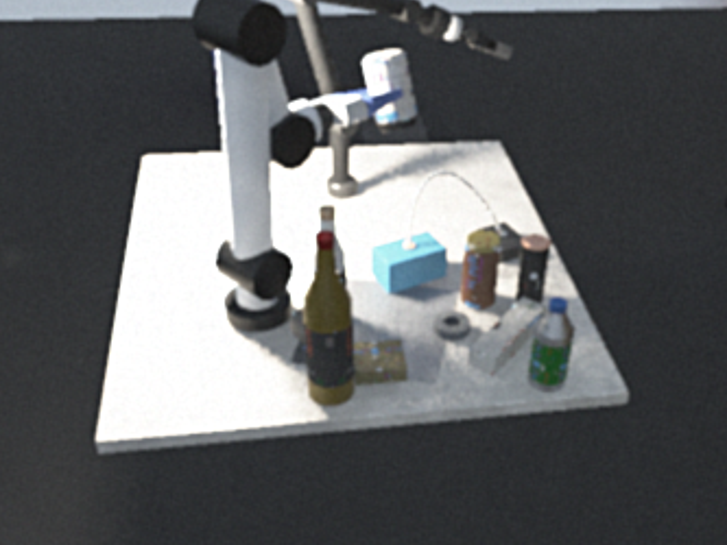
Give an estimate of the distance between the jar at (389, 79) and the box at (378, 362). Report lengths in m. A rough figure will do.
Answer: 0.5 meters
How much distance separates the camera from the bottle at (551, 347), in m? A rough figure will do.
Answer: 1.4 meters
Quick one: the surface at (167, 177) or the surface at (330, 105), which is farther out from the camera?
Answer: the surface at (167, 177)
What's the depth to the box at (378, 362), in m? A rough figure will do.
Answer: 1.5 meters
